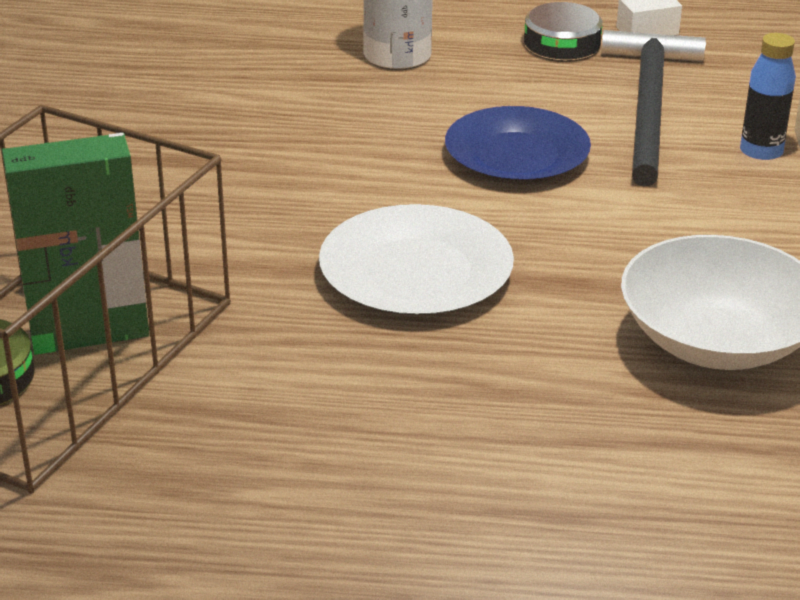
Operator: Estimate the camera's range to the box at pixel (71, 228). Use meters. Number only.
Robot: 1.27
Operator: How far is the bottle at pixel (769, 99) from me, looking through this camera (meters)? Number only.
Robot: 1.55
Operator: How far into the scene is the plate at pixel (416, 258), counting from the camera (meters)? Number only.
Robot: 1.44
Operator: What's the z-distance of the block at pixel (649, 16) from the camera (meters)? Number only.
Robot: 1.79
Operator: Which object, the spot at (709, 245) or the spot at (394, 34), has more distance to the camera?
Robot: spot at (394, 34)
Operator: Range to the spot at (90, 338) (meters)? Number only.
Robot: 1.33
